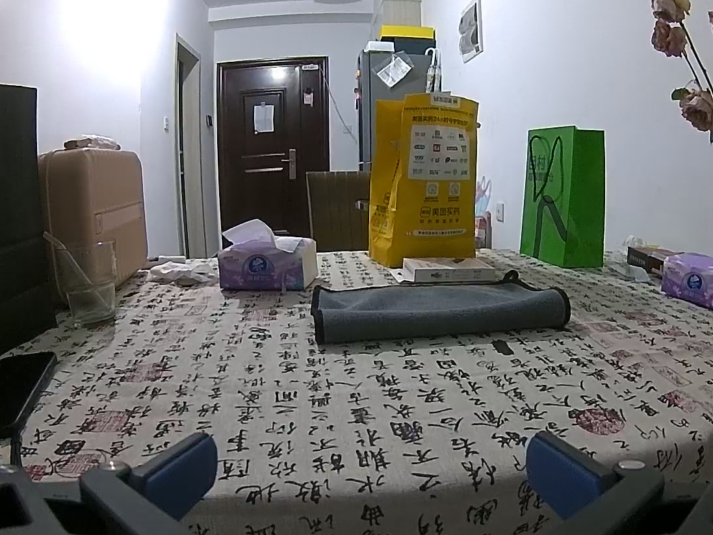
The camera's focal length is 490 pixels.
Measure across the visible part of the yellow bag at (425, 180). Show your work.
Actual span ≈ 19.2 cm
Opposite edges: (371, 179), (475, 181)
Apparent span = √((475 - 371)² + (181 - 179)²) = 104 px
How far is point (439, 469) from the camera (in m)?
0.287
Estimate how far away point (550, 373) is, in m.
0.421
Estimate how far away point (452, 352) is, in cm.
47.4
